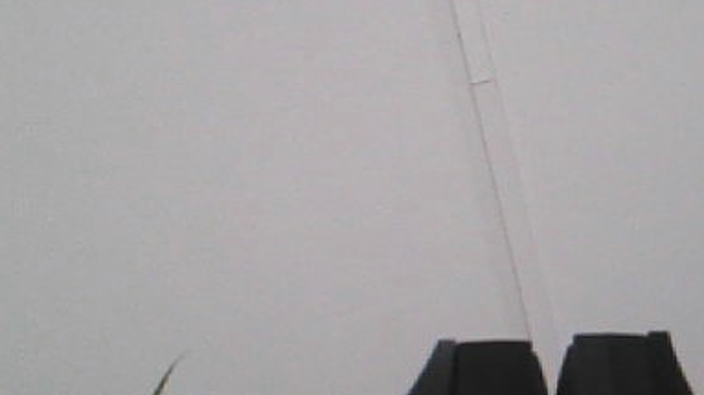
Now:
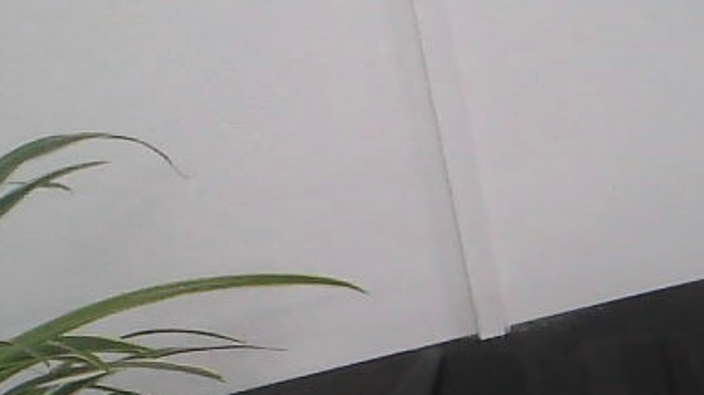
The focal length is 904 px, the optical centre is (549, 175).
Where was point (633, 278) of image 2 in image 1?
out of view
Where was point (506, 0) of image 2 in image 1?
[610, 320]
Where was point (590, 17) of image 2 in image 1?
[680, 330]
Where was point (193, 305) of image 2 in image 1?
out of view
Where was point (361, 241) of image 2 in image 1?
out of view
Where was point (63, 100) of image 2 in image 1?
out of view
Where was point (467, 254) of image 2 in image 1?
out of view
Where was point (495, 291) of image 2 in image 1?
out of view
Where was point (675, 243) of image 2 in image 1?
out of view
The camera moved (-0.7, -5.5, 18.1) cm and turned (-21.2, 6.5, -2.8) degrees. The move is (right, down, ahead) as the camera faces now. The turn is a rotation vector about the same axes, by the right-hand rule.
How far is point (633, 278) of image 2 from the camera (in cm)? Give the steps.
In image 1: out of view, so can't triangulate
Depth: about 85.8 cm
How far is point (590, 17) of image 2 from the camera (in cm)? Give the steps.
In image 1: (680, 330)
Lens distortion: small
Corrected for the turn = (680, 330) rotated by (21.2, -6.5, 2.8) degrees = (576, -5)
Disparity in y = -5 - 17 = -22 px
Pixels from centre = -5 - 175 = -180 px
Depth = (focal length * move down - pixels from centre * move ahead) / disparity = (904 * (-5.5) - (-180) * 18.1) / (-22) = (-4972 - (-3258)) / (-22) = -1714 / (-22) = 77.9 cm
